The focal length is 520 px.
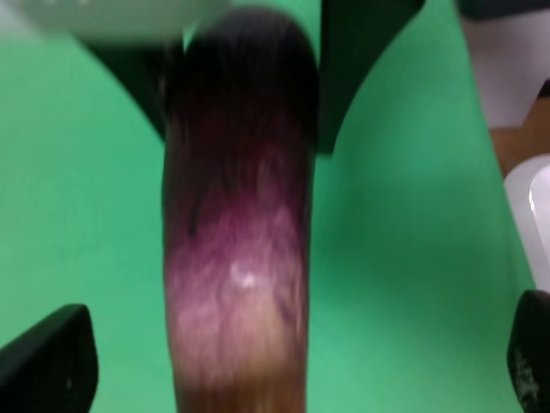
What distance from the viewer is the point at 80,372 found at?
0.109 m

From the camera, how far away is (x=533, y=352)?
0.389ft

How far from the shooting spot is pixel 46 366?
93 mm

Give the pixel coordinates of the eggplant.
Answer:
[241,257]

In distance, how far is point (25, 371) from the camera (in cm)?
8.9

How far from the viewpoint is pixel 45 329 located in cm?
10.2

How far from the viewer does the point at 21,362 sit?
0.299ft

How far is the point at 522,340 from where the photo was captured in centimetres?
12.3
